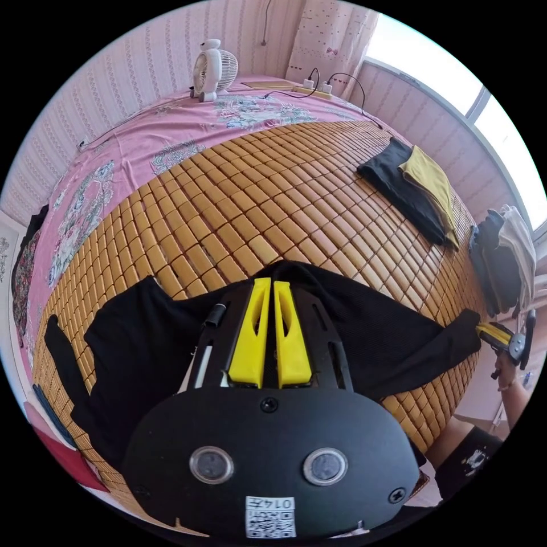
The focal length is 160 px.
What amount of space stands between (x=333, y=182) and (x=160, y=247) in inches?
14.50

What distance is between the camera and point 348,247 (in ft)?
0.849

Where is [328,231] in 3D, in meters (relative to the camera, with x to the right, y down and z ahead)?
(0.092, -0.083, 0.263)

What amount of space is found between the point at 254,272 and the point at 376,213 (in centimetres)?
28.9

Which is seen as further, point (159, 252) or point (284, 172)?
point (284, 172)

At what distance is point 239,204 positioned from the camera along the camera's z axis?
26.0 cm

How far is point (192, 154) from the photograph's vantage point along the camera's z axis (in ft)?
0.973

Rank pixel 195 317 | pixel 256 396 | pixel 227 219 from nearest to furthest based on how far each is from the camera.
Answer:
pixel 256 396
pixel 195 317
pixel 227 219

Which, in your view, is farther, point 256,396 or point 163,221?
point 163,221

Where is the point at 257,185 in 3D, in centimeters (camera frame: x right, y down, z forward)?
(-3.4, -18.1, 27.8)

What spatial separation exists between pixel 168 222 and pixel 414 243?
519 millimetres

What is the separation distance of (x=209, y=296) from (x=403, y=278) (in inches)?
13.60

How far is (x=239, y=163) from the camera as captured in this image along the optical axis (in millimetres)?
292

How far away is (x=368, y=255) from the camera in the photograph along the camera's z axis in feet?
0.852

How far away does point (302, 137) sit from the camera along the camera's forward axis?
348 mm

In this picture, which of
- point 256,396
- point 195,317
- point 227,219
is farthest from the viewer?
point 227,219

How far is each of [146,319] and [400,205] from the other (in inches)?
22.13

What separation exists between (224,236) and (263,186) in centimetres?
12.9

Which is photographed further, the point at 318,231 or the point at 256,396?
the point at 318,231

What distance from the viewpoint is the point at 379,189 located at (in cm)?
31.0

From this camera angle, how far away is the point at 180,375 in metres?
0.174

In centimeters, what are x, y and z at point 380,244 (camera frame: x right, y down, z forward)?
(20.6, -6.9, 27.2)

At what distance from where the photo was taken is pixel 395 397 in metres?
0.192
